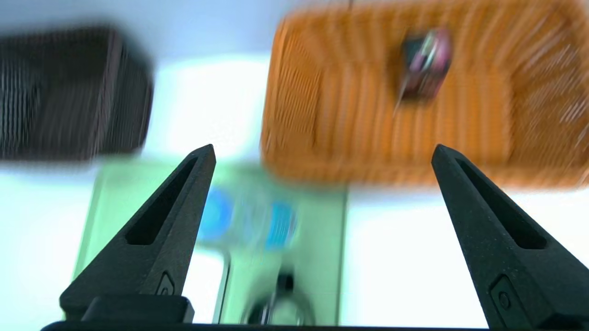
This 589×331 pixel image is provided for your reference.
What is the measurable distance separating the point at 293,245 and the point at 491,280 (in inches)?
11.51

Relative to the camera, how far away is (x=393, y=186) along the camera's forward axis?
271 mm

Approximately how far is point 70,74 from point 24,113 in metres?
0.102

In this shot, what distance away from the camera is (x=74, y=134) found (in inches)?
19.16

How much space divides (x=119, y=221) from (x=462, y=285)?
1.476 ft

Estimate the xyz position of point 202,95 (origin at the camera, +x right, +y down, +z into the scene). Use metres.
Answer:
(-0.142, -0.108, 0.448)

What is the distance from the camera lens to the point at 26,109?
0.508 metres

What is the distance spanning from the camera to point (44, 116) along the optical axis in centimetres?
51.5

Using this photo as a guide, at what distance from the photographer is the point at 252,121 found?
1.368ft

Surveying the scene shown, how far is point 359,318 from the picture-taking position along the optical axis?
326 mm

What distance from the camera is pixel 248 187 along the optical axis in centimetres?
39.3

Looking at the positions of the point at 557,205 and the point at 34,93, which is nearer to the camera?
the point at 557,205

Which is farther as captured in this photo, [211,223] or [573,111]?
[211,223]

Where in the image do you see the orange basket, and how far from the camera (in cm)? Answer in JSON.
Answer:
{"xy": [349, 105], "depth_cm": 38.0}

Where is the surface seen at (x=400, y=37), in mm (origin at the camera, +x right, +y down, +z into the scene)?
(118, -149, 339)

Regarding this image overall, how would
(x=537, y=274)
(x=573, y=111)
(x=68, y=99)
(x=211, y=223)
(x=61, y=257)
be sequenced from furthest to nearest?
(x=68, y=99)
(x=61, y=257)
(x=211, y=223)
(x=573, y=111)
(x=537, y=274)

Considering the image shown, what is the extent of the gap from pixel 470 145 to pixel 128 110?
437 millimetres

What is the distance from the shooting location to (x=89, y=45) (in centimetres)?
42.7
